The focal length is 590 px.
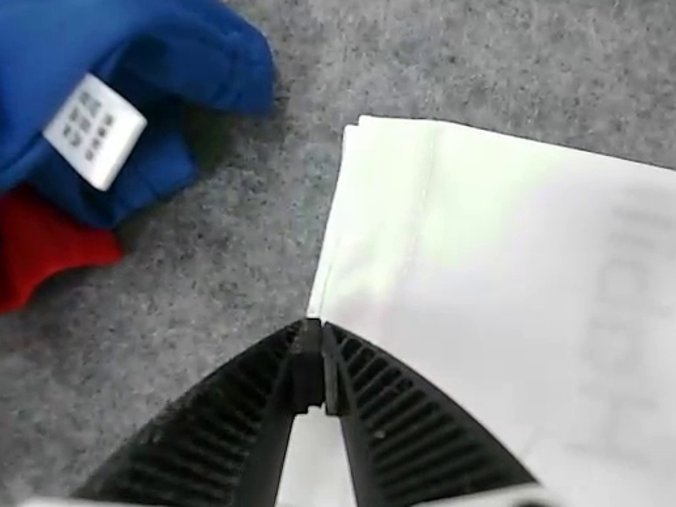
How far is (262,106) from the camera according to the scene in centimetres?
13.8

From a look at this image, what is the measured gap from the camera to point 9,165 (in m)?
0.104

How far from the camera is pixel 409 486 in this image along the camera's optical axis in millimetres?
83

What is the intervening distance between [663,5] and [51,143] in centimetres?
14.8

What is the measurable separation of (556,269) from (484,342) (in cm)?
2.6

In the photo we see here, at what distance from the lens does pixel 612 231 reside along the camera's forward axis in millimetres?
149

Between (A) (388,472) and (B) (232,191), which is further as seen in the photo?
(B) (232,191)

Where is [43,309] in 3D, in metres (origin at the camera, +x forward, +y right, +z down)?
(0.145, -0.070, 0.013)

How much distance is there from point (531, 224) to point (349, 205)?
0.150ft

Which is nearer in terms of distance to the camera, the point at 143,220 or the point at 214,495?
the point at 214,495

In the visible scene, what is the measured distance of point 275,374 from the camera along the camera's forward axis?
111 mm

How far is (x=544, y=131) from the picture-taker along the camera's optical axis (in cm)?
14.9

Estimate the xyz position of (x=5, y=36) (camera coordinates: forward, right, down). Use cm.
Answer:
(9.6, -5.4, -3.5)

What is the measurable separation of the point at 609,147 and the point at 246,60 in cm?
9.2

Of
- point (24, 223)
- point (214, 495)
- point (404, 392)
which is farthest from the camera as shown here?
point (24, 223)

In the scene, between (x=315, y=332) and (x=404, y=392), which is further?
(x=315, y=332)

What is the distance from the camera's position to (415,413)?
3.86 inches

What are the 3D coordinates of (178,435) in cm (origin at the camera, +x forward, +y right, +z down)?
(9.3, -2.4, 2.8)

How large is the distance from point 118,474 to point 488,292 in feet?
0.311

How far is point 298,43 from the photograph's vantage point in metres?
0.148

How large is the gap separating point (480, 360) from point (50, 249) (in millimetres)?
101

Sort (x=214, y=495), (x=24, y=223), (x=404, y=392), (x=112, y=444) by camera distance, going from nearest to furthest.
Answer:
(x=214, y=495) → (x=404, y=392) → (x=24, y=223) → (x=112, y=444)

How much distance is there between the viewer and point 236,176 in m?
0.147
